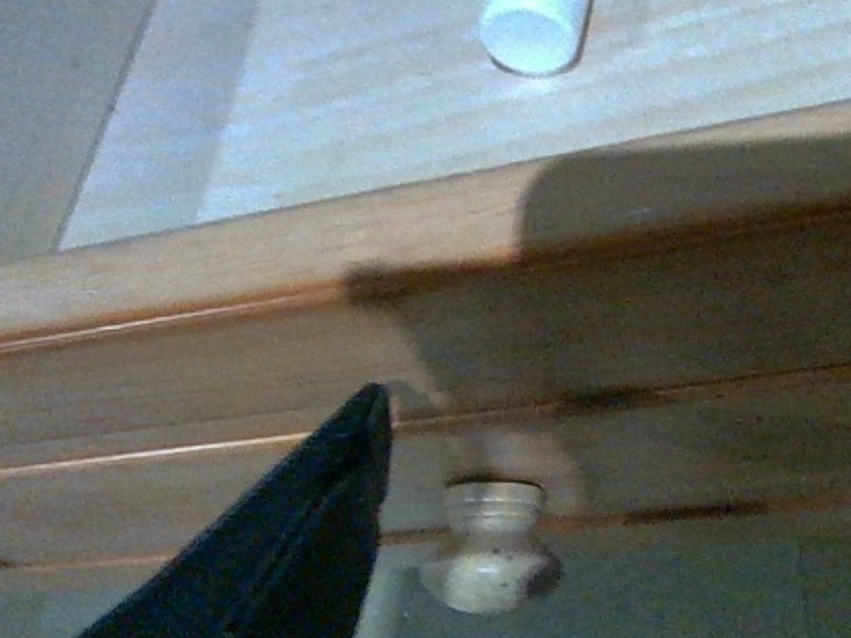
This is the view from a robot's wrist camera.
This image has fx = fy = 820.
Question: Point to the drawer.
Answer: (753, 154)

